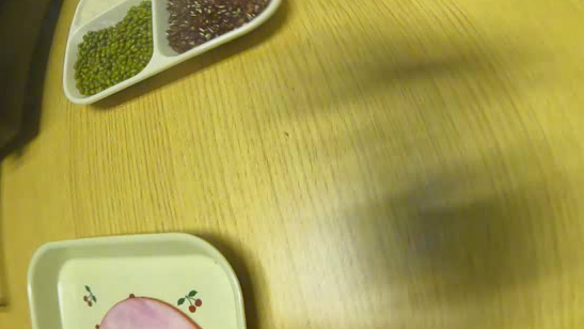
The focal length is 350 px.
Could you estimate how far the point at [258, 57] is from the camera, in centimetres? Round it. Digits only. 17
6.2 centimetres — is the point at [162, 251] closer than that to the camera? no
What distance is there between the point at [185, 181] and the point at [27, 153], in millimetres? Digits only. 166
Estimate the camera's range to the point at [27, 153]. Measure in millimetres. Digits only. 214
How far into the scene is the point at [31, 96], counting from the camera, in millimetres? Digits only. 234
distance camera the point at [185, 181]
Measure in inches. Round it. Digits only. 6
